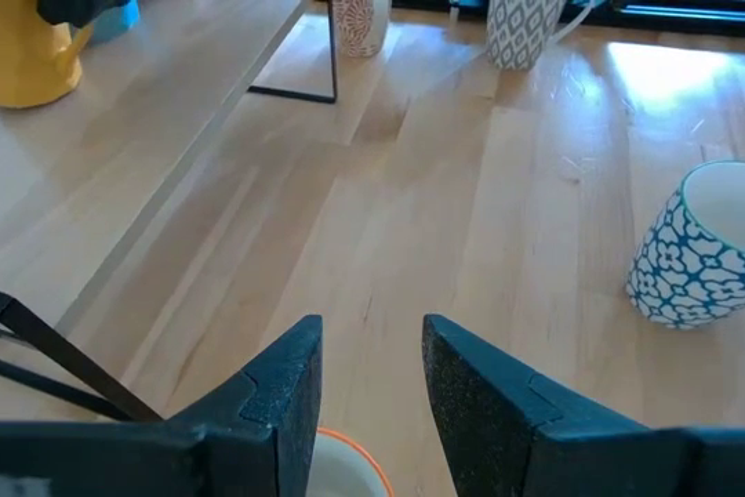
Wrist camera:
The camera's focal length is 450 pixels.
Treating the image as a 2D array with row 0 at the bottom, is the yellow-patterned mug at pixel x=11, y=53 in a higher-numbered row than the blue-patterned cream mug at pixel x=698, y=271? Yes
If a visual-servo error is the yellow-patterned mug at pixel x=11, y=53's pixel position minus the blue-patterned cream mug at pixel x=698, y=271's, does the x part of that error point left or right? Left
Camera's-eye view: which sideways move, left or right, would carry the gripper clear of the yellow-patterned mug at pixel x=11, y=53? Right
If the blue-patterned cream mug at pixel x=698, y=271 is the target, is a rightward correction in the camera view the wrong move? No
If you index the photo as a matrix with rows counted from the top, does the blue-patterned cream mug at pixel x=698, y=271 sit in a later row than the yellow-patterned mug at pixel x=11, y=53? Yes
